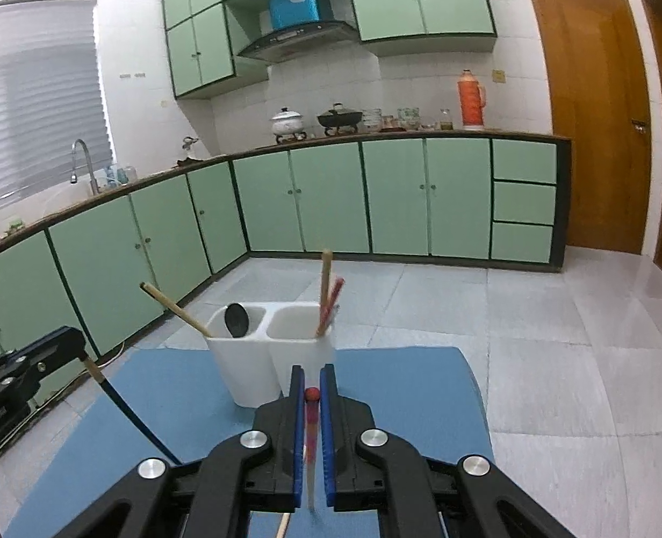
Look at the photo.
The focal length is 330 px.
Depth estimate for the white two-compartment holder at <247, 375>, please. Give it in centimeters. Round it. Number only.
37
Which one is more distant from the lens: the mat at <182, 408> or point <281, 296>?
point <281, 296>
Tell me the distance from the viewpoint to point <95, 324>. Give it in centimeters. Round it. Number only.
127
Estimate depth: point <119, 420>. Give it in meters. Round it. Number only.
0.38
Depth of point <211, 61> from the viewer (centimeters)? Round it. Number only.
195
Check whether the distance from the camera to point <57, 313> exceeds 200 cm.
no
